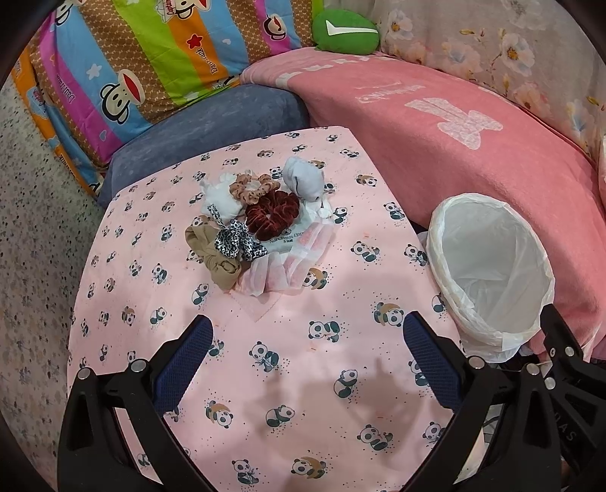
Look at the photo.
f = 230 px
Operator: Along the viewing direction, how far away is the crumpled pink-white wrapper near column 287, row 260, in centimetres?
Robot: Depth: 28.4 centimetres.
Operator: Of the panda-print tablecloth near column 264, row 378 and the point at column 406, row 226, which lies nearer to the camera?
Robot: Should be the panda-print tablecloth near column 264, row 378.
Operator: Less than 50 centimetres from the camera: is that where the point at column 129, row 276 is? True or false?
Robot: true
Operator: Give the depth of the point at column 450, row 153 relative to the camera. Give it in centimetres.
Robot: Its depth is about 36.5 centimetres.
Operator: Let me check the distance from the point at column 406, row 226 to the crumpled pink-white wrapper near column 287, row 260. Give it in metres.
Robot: It's about 0.173 metres.
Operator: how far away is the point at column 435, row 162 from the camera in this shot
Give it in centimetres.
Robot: Estimated at 40.1 centimetres.
